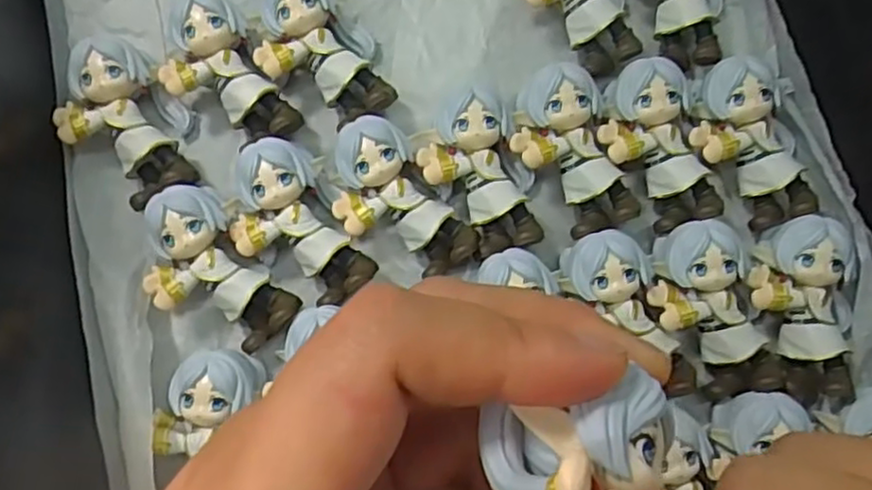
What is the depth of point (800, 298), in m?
0.237
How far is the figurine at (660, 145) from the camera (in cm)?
25.6
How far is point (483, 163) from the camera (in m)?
0.244
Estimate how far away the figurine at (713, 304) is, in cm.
24.8
